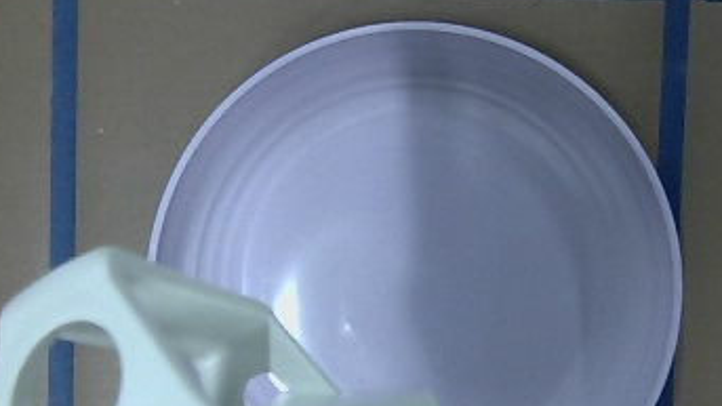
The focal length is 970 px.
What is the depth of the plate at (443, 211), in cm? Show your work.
Physical size ≈ 19.2 cm
Edges: (251, 79), (658, 393)
Size in the image = sqrt((658 - 251)^2 + (393 - 79)^2) = 514 px
Distance from the camera = focal length * physical size / size in the image = 970 * 19.2 / 514 = 36.2 cm
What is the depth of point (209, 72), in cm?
38.2
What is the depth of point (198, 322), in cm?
19.5
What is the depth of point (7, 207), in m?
0.384
